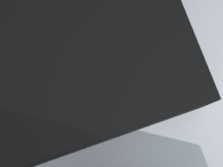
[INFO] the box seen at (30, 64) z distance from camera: 9.6 centimeters.
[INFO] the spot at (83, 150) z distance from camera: 13.5 centimeters.
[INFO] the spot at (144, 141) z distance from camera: 12.9 centimeters.
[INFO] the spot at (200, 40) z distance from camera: 13.0 centimeters.
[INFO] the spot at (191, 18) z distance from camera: 13.2 centimeters.
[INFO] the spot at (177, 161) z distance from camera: 12.5 centimeters.
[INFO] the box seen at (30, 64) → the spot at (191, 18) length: 7.9 centimeters.
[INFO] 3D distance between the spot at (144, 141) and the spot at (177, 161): 1.8 centimeters.
